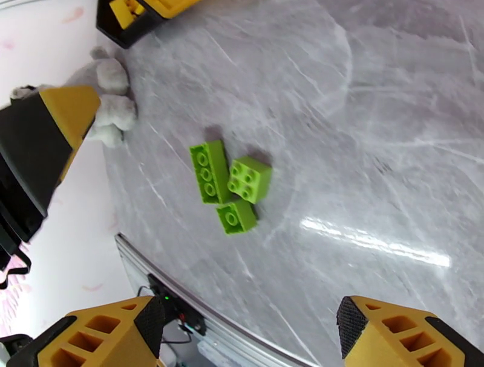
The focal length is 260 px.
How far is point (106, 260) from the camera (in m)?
0.671
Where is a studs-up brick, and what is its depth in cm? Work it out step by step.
Position in the image: (251, 175)
Edge pixels: (230, 170), (268, 188)
Apparent size = √((268 - 230)² + (188 - 170)²) = 42 px
True size ≈ 3.8 cm
Depth = focal length × true size / apparent size = 260 × 3.8 / 42 = 23.5 cm
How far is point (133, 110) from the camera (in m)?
0.360
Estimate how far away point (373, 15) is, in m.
0.130
